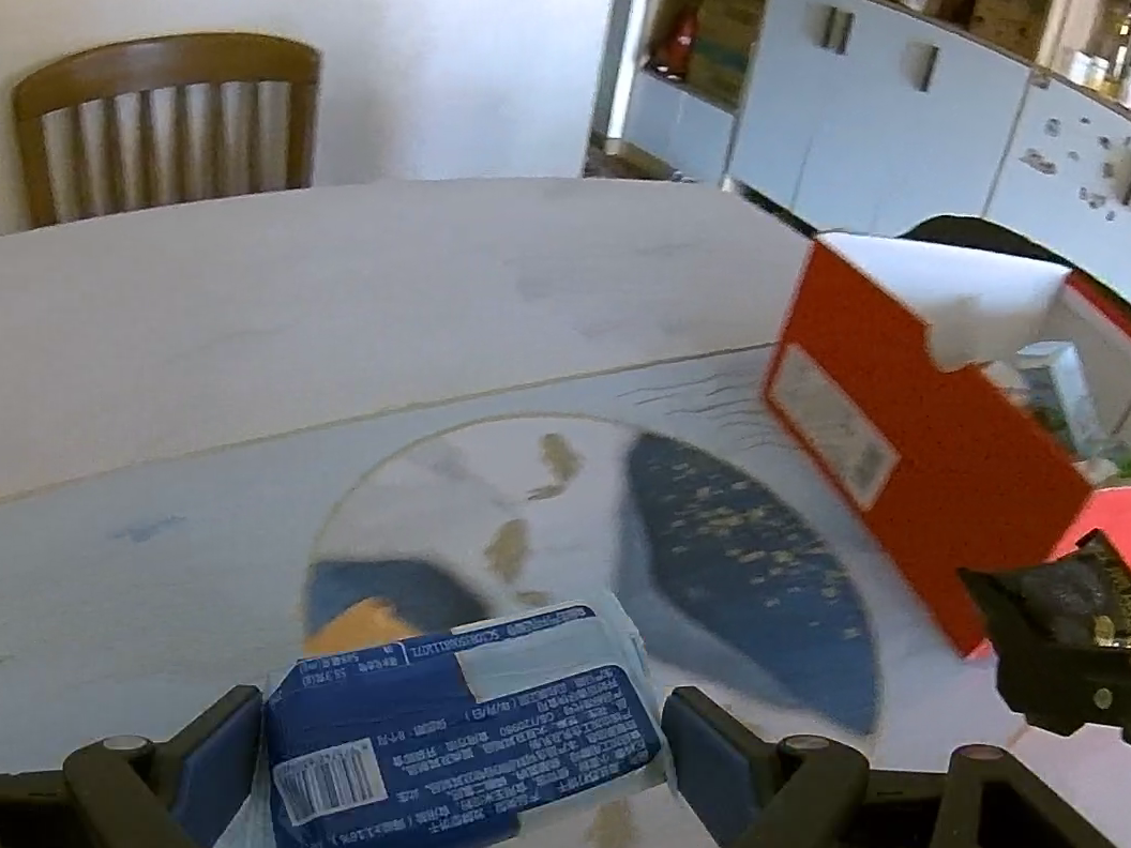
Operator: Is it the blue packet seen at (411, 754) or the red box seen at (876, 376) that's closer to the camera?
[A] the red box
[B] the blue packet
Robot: [B] the blue packet
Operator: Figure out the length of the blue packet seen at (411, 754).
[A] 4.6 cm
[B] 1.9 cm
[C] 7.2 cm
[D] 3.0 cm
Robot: [C] 7.2 cm
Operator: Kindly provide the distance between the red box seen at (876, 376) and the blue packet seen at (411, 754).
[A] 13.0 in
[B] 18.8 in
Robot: [A] 13.0 in
